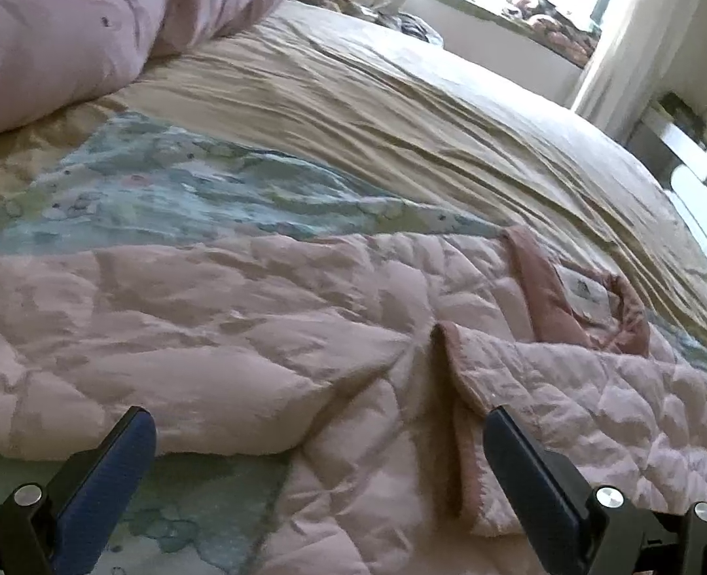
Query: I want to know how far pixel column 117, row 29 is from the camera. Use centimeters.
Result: about 39.1 cm
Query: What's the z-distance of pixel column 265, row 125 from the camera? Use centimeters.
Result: about 50.2 cm
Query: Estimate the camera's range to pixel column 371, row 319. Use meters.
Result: about 0.292 m
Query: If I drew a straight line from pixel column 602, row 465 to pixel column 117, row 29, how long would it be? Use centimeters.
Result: about 70.4 cm
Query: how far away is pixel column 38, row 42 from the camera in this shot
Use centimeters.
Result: about 29.3 cm
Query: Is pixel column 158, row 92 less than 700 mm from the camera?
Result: yes
